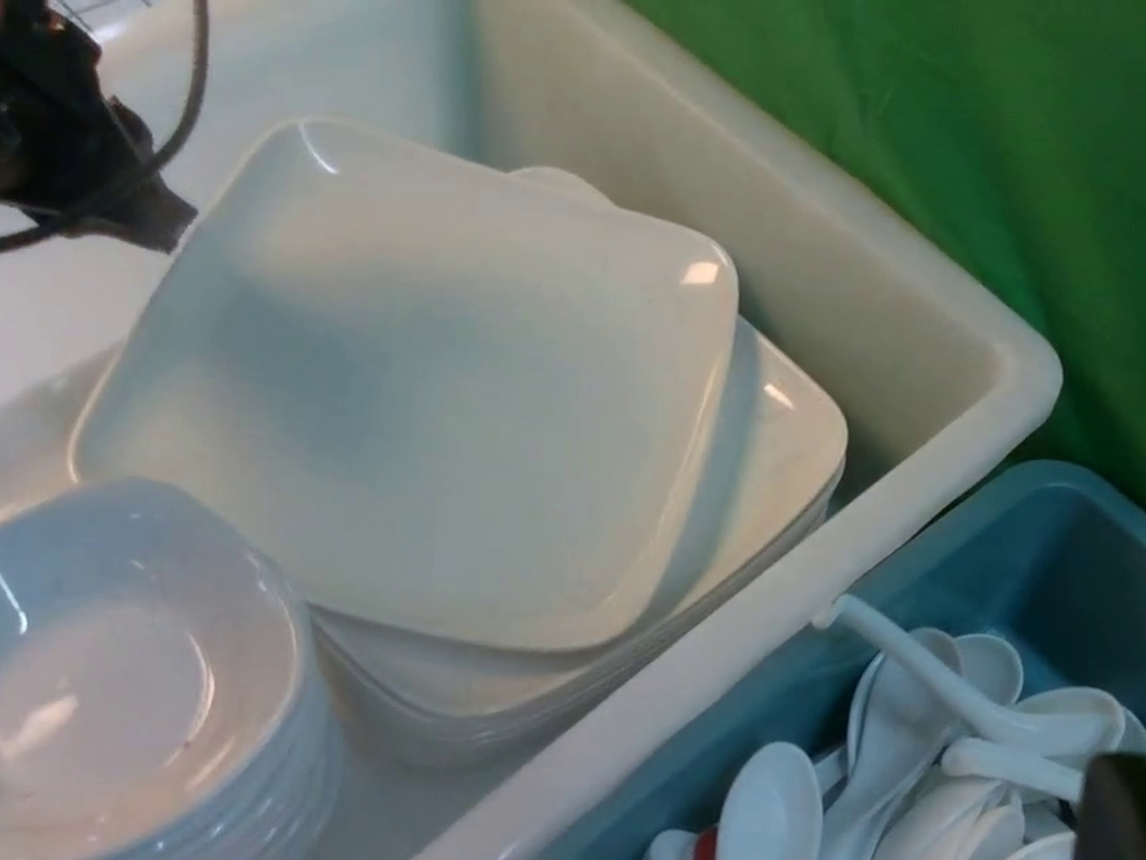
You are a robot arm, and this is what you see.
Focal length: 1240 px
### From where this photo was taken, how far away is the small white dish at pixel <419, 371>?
roughly 21.7 in

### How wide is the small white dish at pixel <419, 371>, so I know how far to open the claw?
roughly 9.5 in

